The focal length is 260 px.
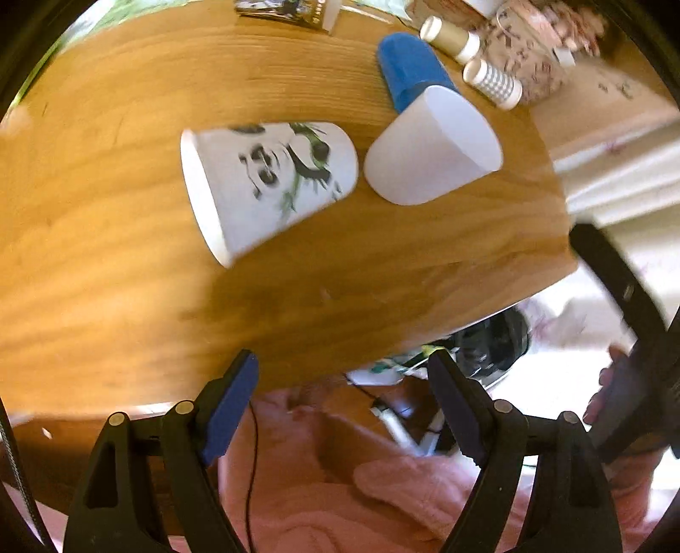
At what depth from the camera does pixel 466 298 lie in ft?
0.722

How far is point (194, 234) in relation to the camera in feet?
0.455

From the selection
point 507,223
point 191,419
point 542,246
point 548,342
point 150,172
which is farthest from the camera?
point 548,342

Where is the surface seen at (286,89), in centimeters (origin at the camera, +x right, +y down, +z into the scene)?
(-4.4, -16.2, 16.8)

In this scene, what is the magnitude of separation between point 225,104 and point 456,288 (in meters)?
0.246

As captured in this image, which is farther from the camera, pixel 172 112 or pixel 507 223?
pixel 507 223

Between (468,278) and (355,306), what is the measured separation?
0.398ft

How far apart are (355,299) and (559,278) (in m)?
0.399

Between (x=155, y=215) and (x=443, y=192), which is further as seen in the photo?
(x=443, y=192)

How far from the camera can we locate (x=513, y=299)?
0.834ft

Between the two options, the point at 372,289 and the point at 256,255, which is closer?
the point at 256,255

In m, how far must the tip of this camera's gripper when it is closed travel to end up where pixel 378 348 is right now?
0.058

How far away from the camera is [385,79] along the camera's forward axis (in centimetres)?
21.0

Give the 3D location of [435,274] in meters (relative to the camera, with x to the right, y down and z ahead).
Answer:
(0.080, -0.009, 0.207)

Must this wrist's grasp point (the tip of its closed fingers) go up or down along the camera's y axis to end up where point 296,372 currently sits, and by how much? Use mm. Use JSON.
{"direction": "down", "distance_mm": 21}

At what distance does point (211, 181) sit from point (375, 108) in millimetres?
190

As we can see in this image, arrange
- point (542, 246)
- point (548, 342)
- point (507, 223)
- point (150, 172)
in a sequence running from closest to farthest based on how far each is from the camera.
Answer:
point (150, 172), point (507, 223), point (542, 246), point (548, 342)

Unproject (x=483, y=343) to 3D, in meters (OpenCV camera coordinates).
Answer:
(0.400, 0.165, 0.638)

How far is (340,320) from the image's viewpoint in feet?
0.561

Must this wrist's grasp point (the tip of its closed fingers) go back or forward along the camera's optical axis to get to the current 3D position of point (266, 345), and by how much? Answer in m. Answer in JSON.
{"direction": "forward", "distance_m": 0.021}

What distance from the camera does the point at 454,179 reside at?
0.139 meters

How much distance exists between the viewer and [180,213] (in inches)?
5.34

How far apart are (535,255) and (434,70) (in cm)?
27.4

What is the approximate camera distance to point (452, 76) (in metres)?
0.268

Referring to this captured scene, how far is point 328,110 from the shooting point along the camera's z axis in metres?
0.181

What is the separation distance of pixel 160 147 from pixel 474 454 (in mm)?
231

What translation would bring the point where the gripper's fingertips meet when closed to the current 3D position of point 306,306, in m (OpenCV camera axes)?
(-0.021, -0.021, 0.032)
